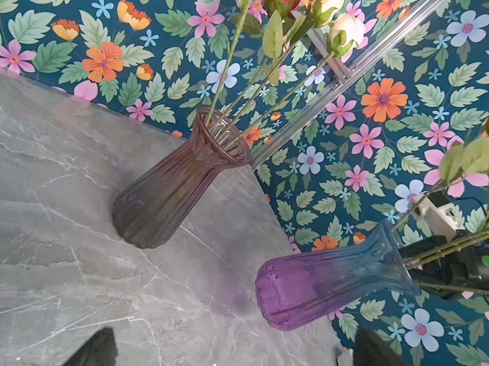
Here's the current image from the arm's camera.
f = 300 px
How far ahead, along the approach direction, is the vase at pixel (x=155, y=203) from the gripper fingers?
11.9 inches
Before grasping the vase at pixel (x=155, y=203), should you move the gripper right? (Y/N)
N
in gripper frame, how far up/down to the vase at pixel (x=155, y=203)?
down: 5.5 inches
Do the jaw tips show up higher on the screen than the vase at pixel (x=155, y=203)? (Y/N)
N
